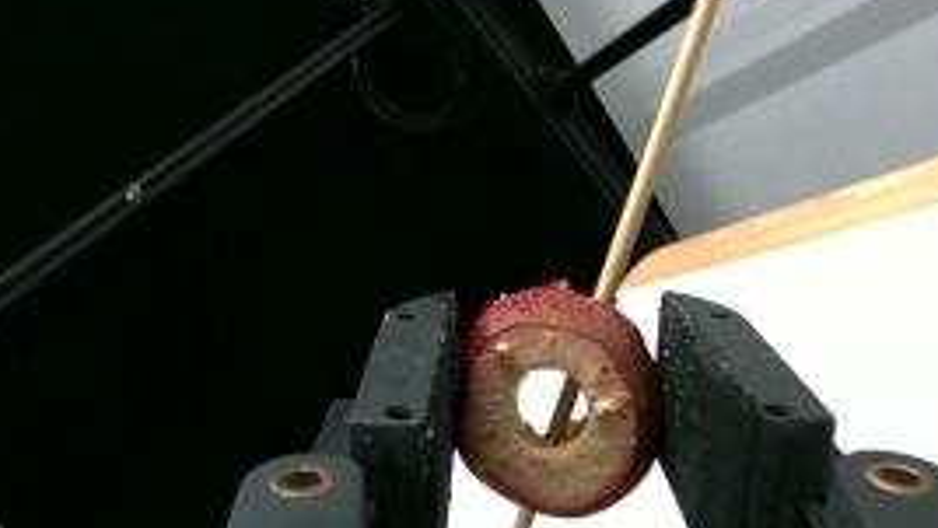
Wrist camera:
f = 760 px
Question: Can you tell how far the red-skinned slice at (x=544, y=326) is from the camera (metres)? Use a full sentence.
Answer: From where the picture was taken, the red-skinned slice at (x=544, y=326) is about 0.101m away.

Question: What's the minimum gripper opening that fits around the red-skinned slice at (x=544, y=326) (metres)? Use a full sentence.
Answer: A gripper closing on the red-skinned slice at (x=544, y=326) needs an opening of about 0.026m.

